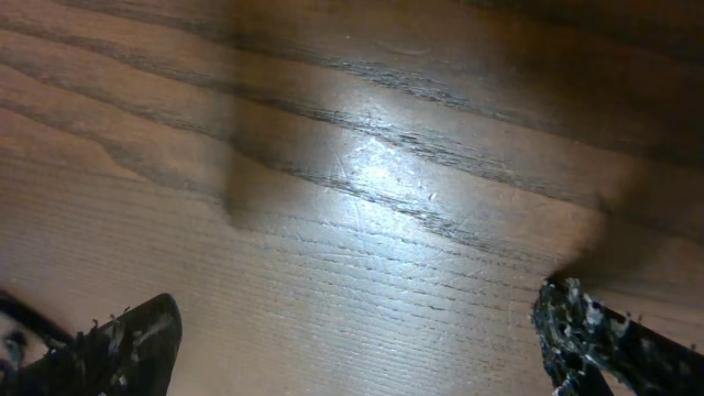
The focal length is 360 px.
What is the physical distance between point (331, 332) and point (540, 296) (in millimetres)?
72

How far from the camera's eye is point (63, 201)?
5.05 inches

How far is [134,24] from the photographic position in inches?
3.15

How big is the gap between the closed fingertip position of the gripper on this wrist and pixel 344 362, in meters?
0.056

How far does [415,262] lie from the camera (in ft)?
0.327

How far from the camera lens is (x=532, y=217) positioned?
82 millimetres

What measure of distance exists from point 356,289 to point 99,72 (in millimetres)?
93

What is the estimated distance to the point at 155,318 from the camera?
0.084 metres

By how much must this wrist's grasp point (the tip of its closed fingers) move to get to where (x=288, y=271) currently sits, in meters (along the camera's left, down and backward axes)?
(0.019, -0.010, -0.022)

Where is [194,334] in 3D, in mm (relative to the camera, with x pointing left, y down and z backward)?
(71, 63, -162)

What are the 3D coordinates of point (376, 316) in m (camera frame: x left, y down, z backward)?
(-0.009, 0.040, -0.119)

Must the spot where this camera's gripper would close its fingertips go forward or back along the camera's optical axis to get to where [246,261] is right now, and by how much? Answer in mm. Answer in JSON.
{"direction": "forward", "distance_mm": 25}

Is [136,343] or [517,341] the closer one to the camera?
[136,343]

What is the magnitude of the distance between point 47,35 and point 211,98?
4.5cm

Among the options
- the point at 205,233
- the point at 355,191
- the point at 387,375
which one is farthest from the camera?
the point at 387,375

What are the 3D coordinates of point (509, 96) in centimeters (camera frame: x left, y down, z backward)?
(-3.1, -1.9, -6.8)

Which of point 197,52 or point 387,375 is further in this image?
point 387,375

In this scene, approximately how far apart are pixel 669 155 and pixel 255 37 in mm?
85

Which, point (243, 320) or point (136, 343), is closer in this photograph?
point (136, 343)

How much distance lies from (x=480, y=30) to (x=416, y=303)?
78 millimetres

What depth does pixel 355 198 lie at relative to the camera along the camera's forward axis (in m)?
0.092

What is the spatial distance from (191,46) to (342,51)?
0.035m

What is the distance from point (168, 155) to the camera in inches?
3.98

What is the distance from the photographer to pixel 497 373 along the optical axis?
0.119 m

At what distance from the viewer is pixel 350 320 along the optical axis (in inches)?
4.87

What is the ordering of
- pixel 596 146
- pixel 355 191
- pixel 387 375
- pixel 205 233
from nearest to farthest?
1. pixel 596 146
2. pixel 355 191
3. pixel 205 233
4. pixel 387 375

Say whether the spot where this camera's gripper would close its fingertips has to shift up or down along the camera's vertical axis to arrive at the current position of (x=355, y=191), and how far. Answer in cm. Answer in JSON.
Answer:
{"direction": "up", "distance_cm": 3.6}
